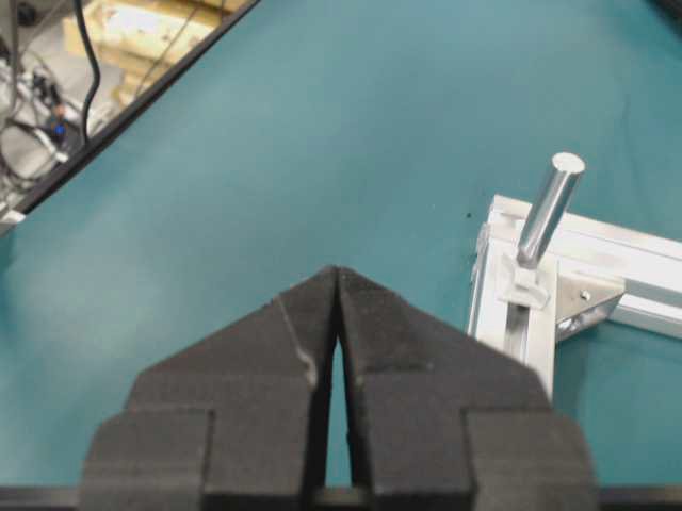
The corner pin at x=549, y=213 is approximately 1.1 centimeters in width.
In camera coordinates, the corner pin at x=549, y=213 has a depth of 25.4 centimeters.
